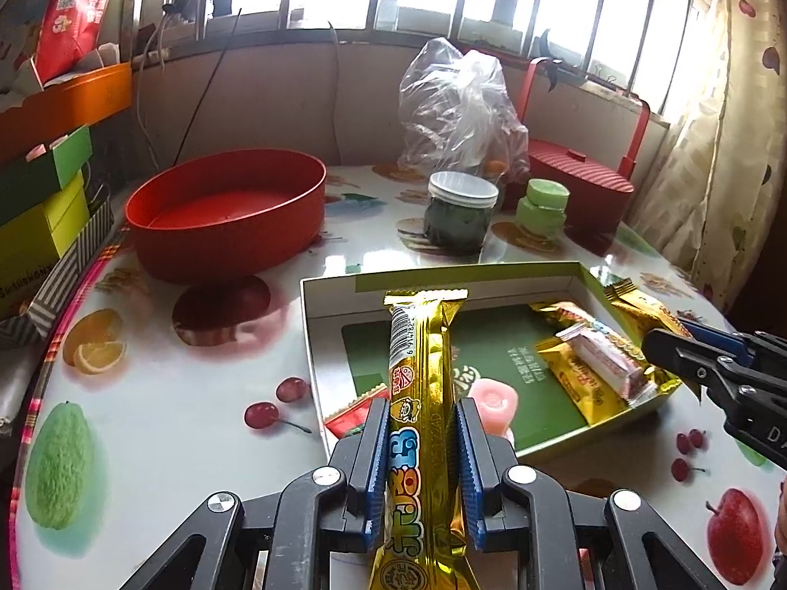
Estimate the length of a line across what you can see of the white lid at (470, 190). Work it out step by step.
Actual span: about 6.9 cm
Opposite edges: (428, 182), (498, 196)
Span in the image = sqrt((498 - 428)^2 + (196 - 182)^2) = 71 px
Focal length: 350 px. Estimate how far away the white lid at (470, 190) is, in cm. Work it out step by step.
Distance from the camera = focal length * actual span / span in the image = 350 * 6.9 / 71 = 34.0 cm
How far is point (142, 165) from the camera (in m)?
0.40
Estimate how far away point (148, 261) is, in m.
0.24
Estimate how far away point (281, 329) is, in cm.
23.5
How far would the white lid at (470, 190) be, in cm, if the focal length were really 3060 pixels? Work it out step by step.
Distance from the camera = focal length * actual span / span in the image = 3060 * 6.9 / 71 = 297.4 cm
